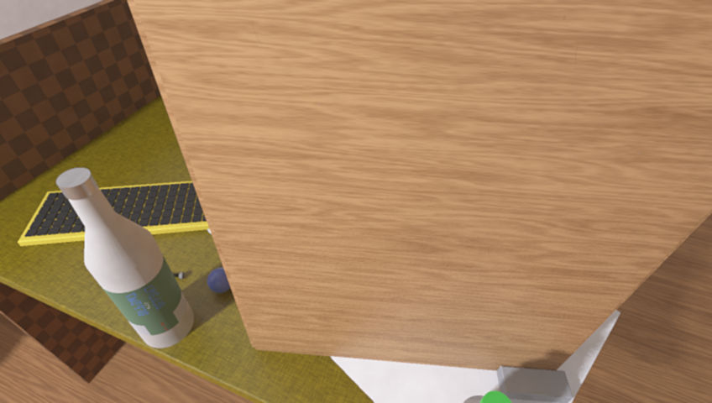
(1) Find out if the ball seen at x=218, y=280 is farther than 0.35 meters from the camera
Write 1 for yes and 0 for no.
Solution: 1
(2) Find out if the block seen at x=534, y=384 is farther than 0.9 meters from the camera
Write 1 for yes and 0 for no.
Solution: 0
(3) Find out if the bottle seen at x=128, y=264 is farther than 0.24 meters from the camera
Write 1 for yes and 0 for no.
Solution: 1
(4) Find out if the surface at x=359, y=328 is farther than 0.7 meters from the camera
Write 1 for yes and 0 for no.
Solution: 0
(5) Find out if the surface at x=133, y=190 is farther than 2 meters from the camera
Write 1 for yes and 0 for no.
Solution: 0
(6) Find out if the surface at x=18, y=275 is farther than 1 meter from the camera
Write 1 for yes and 0 for no.
Solution: 0
(7) Which is nearest the camera out of the surface at x=677, y=149 and the surface at x=587, y=302?
Solution: surface at x=677, y=149
